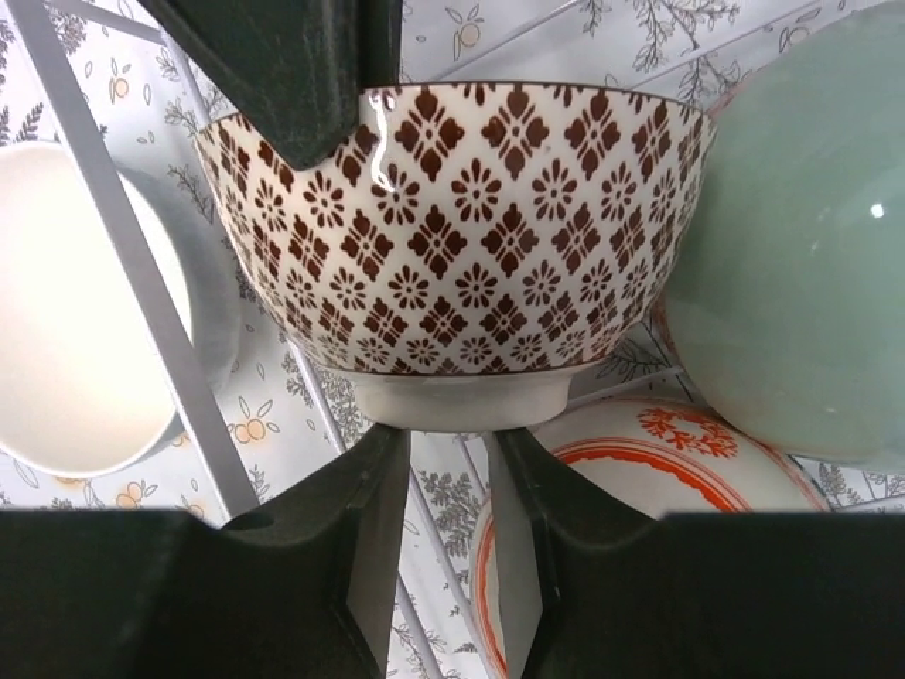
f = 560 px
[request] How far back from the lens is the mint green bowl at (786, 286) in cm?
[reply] I'd say 11.6 centimetres.
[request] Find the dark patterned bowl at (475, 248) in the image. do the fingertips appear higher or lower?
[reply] The fingertips are lower in the image.
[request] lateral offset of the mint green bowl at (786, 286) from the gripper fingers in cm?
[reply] Close to 7.1 centimetres to the right.
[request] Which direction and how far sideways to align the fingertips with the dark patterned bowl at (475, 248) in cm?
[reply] Maybe 0.5 centimetres to the right.
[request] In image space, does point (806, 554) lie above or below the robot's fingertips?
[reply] Point (806, 554) appears below the robot's fingertips in the shot.
